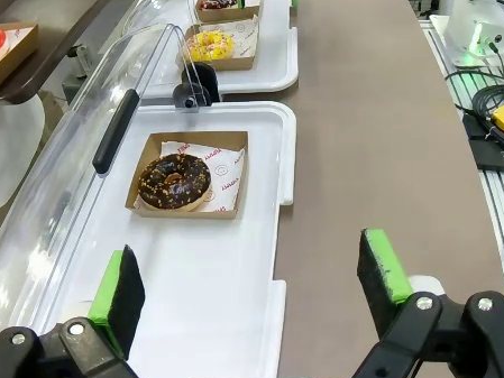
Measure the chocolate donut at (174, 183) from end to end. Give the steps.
Physical size ~ 9.1 cm
Edges: (140, 179), (210, 184)
Size in pixels = sqrt((210 - 140)**2 + (184 - 179)**2) = 70 px
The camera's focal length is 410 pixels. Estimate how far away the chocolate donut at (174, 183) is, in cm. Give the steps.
Depth = focal length * physical size / size in pixels = 410 * 9.1 / 70 = 53.3 cm
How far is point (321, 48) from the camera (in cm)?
71.2
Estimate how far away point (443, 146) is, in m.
0.504
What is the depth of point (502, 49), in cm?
79.7
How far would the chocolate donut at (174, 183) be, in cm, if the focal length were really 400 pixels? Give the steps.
Depth = focal length * physical size / size in pixels = 400 * 9.1 / 70 = 52.0 cm
